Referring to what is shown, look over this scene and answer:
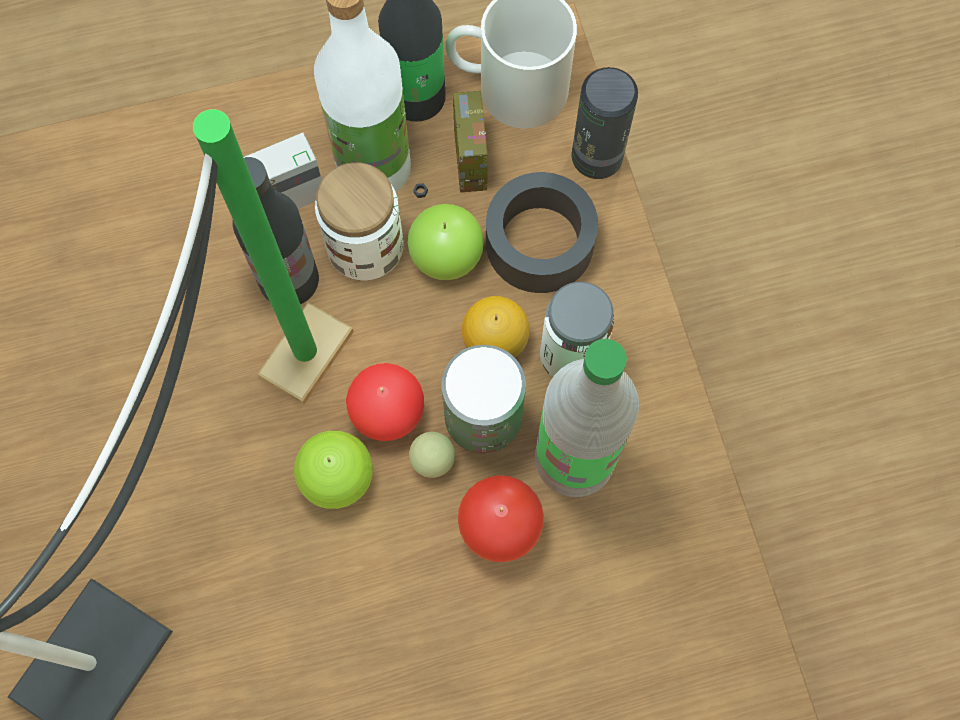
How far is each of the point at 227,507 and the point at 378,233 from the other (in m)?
0.29

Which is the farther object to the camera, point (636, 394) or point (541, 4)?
point (541, 4)

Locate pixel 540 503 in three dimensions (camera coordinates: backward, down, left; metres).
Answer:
(-1.117, 0.129, -0.054)

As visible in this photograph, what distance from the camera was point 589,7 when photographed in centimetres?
235.5

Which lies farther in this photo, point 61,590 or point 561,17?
point 561,17

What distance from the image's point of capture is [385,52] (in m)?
1.07

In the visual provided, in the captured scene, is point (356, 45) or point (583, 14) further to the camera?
point (583, 14)

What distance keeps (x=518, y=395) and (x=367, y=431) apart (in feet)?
0.50

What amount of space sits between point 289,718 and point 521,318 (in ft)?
1.37

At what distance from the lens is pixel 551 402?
0.99m

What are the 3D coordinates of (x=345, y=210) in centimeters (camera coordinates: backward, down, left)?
(-112.9, -13.6, 12.2)

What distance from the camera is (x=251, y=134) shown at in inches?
50.52

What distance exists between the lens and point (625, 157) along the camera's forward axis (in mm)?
1276

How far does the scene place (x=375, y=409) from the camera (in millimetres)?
1125

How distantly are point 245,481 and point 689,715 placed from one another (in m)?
0.46

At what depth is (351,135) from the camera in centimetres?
113.4

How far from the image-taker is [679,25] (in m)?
2.34
